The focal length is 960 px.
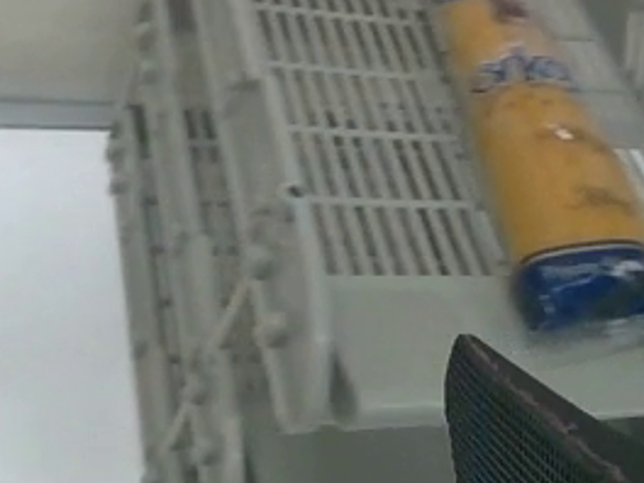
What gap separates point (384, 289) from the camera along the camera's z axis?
0.37 metres

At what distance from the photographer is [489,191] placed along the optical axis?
0.42 m

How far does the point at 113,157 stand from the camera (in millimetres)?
642

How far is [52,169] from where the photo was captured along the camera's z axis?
63.3 centimetres

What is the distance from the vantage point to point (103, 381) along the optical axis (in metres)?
0.55

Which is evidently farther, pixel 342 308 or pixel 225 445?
pixel 225 445

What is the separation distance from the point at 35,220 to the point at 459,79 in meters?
0.29

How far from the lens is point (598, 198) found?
15.56 inches

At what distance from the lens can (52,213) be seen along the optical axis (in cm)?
61.1

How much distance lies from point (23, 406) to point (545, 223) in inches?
11.95

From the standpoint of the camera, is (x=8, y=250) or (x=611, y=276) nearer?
(x=611, y=276)

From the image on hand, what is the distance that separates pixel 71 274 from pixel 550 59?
1.022 feet

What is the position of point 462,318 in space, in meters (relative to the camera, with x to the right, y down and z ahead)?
(0.053, 0.029, 0.374)

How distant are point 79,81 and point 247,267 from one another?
37.0 centimetres

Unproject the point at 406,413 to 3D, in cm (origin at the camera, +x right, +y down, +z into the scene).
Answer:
(2.8, 5.8, 32.6)

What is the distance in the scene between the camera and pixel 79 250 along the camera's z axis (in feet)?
1.97

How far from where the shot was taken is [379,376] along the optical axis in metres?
0.33

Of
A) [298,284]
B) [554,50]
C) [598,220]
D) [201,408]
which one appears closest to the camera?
[298,284]

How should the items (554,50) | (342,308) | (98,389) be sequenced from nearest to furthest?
(342,308) → (554,50) → (98,389)

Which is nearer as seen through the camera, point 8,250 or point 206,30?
point 206,30

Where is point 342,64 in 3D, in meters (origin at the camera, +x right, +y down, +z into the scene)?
(0.009, -0.083, 0.453)

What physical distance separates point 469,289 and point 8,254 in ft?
1.04

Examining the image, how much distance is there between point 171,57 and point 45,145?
17.4 cm
